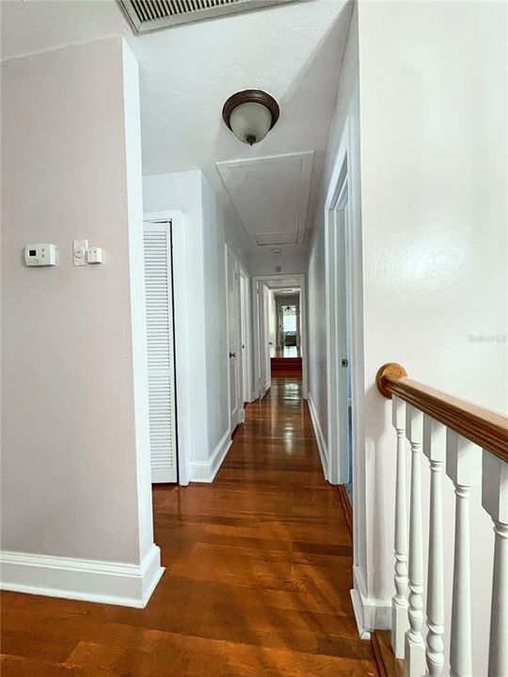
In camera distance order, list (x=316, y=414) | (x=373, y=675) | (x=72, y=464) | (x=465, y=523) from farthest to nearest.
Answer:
(x=316, y=414) → (x=72, y=464) → (x=373, y=675) → (x=465, y=523)

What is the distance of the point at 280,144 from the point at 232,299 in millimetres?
1793

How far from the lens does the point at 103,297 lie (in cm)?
128

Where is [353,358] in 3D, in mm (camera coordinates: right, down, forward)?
(420, 86, 1256)

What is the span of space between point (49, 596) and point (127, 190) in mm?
1807

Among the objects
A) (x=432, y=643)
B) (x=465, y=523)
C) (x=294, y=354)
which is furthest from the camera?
(x=294, y=354)

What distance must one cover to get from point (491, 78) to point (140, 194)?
146 centimetres

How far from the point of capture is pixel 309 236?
12.4ft

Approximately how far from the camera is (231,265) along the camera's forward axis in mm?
3379

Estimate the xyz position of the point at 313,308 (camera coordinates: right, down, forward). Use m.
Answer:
(0.72, -0.36, 3.58)

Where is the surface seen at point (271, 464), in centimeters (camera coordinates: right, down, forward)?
(15, 108, 254)

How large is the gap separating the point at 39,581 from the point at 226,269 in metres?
2.57

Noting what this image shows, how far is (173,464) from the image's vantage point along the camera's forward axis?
7.32 ft

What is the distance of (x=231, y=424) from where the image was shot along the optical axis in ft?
10.4

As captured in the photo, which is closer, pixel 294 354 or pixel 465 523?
pixel 465 523

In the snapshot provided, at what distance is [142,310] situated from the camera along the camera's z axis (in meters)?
1.37

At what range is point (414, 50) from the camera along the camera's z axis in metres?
1.07

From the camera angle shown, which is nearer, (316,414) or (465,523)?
(465,523)

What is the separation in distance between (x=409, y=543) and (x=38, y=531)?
154cm

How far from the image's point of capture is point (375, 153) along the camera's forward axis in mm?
1083

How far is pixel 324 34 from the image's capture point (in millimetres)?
1228

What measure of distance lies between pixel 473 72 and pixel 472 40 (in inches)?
4.4

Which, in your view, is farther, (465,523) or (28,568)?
(28,568)
